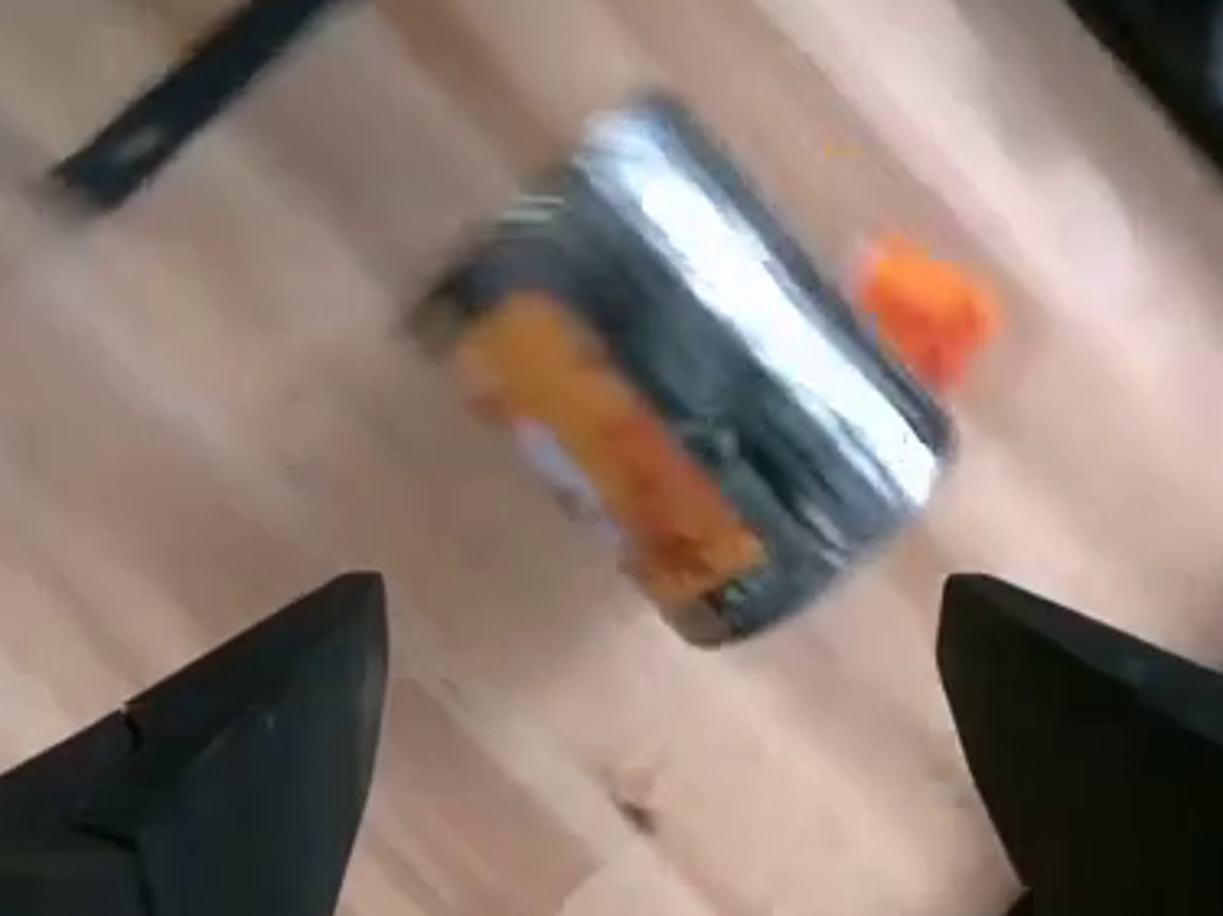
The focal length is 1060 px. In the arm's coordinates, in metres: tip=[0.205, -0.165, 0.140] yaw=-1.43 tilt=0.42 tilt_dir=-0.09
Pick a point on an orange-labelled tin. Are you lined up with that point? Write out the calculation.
Orange-labelled tin: pixel (686, 464)
Going straight down, the gripper lands at: (563, 534)
Gap right in the image ≈ 0.015 m
Gap up in the image ≈ 0.016 m
Image right, in the arm's axes = (cos(yaw), sin(yaw)) = (cos(-1.43), sin(-1.43)) = (0.140, -0.990)
Image up, in the arm's axes = (-sin(yaw), cos(yaw)) = (0.990, 0.140)
Move = gap right × image right + gap up × image up = 0.015 × (0.140, -0.990) + 0.016 × (0.990, 0.140) = (0.018, -0.013) m
Goal = tip + move = (0.205, -0.165) + (0.018, -0.013) = (0.223, -0.178) m
Length of the move = √(0.018² + (-0.013)²) = 0.022 m
Lined up (within 0.02 m)? 0.022 ≥ 0.02, so no
